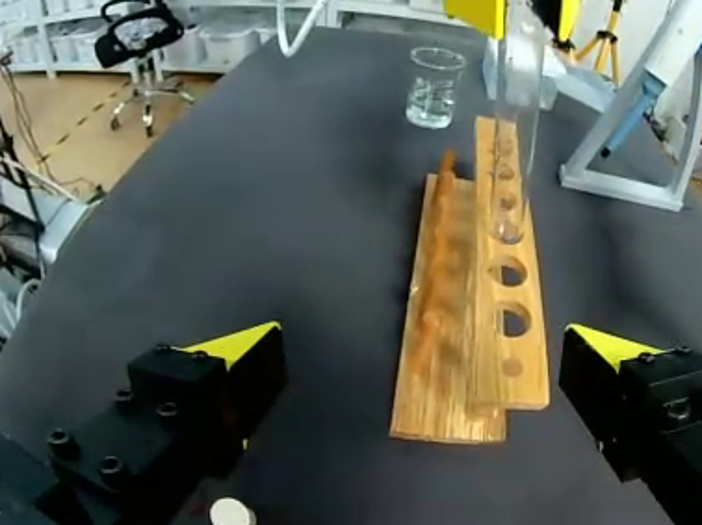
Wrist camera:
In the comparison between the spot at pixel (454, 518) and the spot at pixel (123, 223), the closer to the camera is the spot at pixel (454, 518).
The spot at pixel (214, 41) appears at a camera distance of 183.8 centimetres.
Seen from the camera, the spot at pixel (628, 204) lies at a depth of 35.1 centimetres.
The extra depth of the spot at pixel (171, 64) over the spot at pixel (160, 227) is 172.6 centimetres.
